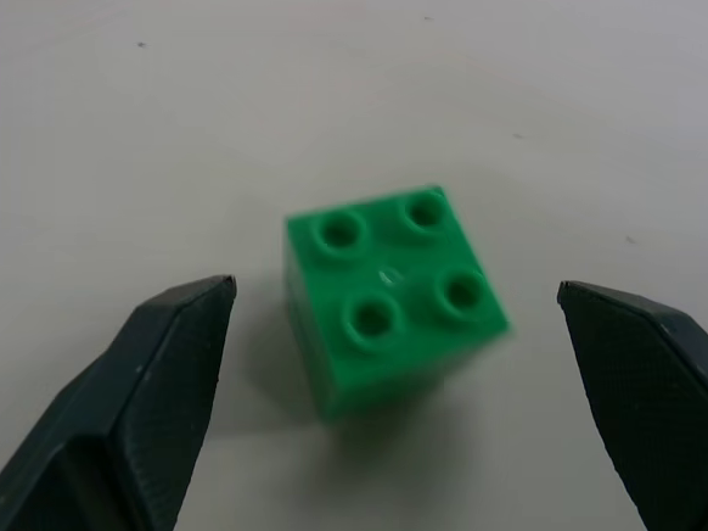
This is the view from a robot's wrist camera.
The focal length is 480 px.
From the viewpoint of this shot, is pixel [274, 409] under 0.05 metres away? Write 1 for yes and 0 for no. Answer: 0
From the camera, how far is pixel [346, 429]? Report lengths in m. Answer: The camera is 0.110 metres from pixel [346, 429].
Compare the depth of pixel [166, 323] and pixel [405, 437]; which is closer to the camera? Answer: Looks like pixel [166, 323].
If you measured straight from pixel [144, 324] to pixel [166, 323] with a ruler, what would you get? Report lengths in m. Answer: 0.003 metres or so.
